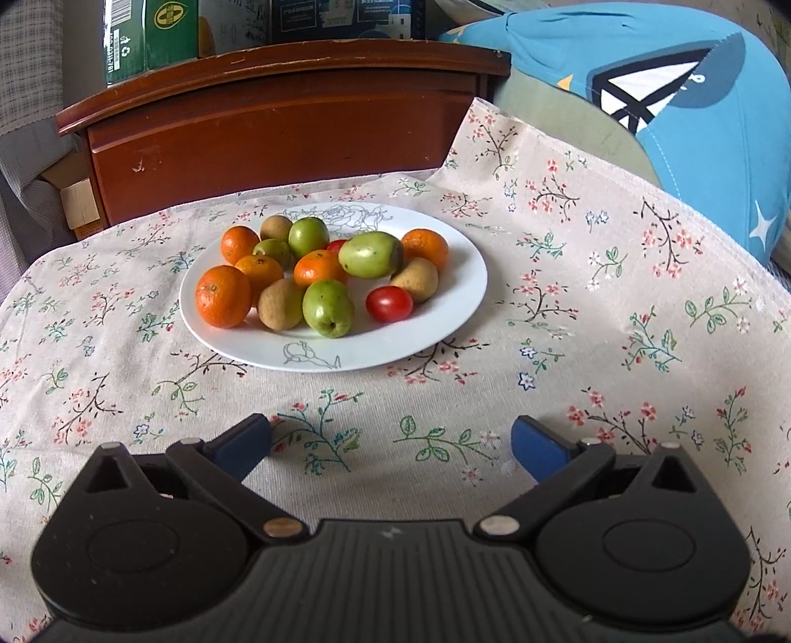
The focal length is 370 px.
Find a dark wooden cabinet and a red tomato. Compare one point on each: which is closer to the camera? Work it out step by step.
Dark wooden cabinet: pixel (277, 124), depth ≈ 31.6 cm
Red tomato: pixel (389, 303), depth ≈ 19.7 cm
Comparison: 19.7 < 31.6
Answer: red tomato
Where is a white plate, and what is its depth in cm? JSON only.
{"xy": [445, 317], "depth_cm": 20.0}
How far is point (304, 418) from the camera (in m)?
0.159
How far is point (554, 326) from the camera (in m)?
0.209
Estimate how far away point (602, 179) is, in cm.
21.4
